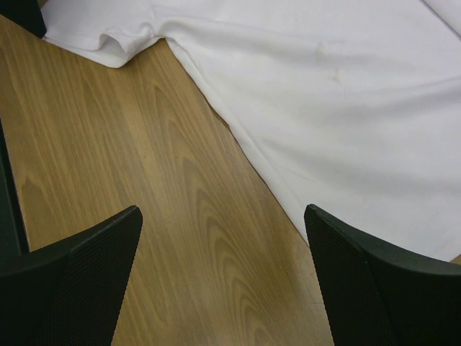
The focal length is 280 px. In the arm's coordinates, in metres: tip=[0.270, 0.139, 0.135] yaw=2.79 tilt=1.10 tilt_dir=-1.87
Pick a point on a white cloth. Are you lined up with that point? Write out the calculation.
White cloth: at (335, 93)
Going straight down, the gripper lands at: (239, 224)
Gap right in the image ≈ 0.098 m
Gap up in the image ≈ 0.128 m
Image right, in the arm's axes = (cos(yaw), sin(yaw)) = (cos(2.79), sin(2.79)) = (-0.939, 0.344)
Image up, in the arm's axes = (-sin(yaw), cos(yaw)) = (-0.344, -0.939)
Move = gap right × image right + gap up × image up = 0.098 × (-0.939, 0.344) + 0.128 × (-0.344, -0.939) = (-0.136, -0.086) m
New position = tip + move = (0.270, 0.139) + (-0.136, -0.086) = (0.134, 0.053) m
Distance to move = √((-0.136)² + (-0.086)²) = 0.161 m
Lined up (within 0.02 m)? 0.161 ≥ 0.02, so no
